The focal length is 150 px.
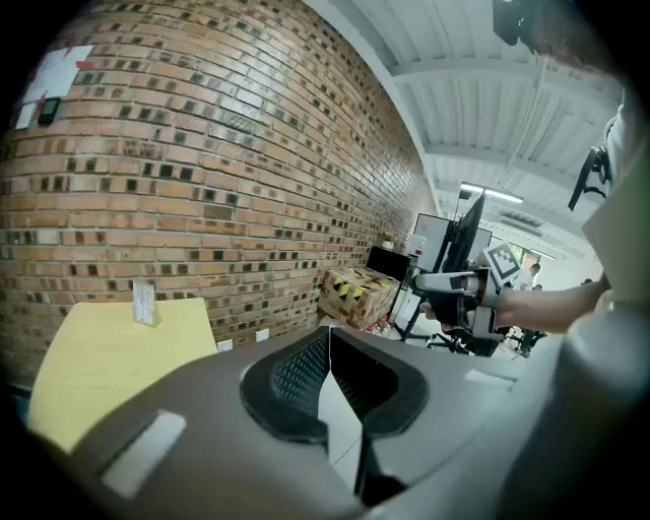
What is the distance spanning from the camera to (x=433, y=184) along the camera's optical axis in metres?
2.910

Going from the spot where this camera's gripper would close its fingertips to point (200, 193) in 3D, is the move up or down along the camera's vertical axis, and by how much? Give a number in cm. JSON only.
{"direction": "up", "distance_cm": 28.2}

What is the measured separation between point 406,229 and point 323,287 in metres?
1.856

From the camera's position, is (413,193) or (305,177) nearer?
(305,177)

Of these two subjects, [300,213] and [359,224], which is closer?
[300,213]

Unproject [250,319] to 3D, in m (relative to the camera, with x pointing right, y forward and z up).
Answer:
(-0.434, 0.787, -0.368)

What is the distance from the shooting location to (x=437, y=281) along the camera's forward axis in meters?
0.217

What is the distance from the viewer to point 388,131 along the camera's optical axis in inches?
44.23

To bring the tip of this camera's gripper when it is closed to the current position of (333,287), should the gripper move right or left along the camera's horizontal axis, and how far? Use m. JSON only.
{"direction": "right", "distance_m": 0.043}

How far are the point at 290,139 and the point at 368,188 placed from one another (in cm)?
76.0

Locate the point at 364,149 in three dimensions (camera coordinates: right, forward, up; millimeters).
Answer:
(279, 990, 783)

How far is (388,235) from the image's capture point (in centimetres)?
161.5

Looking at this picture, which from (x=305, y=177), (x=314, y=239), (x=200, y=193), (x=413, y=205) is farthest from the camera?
(x=413, y=205)

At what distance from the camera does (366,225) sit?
1.334 metres

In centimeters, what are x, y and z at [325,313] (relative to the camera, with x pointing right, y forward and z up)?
(-0.7, 119.1, -47.0)

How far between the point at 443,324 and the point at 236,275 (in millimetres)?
776

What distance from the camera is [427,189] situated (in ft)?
8.534

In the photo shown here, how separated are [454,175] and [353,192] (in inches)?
127.92

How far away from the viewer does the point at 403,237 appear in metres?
2.281

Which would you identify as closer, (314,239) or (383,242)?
(314,239)

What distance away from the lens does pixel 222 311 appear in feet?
2.153

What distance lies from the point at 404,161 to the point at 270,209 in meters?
1.713

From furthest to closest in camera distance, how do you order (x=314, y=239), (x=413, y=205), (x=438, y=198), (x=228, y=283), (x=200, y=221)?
1. (x=438, y=198)
2. (x=413, y=205)
3. (x=314, y=239)
4. (x=228, y=283)
5. (x=200, y=221)

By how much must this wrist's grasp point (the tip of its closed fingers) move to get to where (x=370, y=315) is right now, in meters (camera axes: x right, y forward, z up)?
(0.286, 0.860, -0.351)

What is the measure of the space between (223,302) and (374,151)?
1453 mm

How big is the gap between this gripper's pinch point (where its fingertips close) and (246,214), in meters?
0.654

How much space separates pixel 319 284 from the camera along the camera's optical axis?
113.2 cm
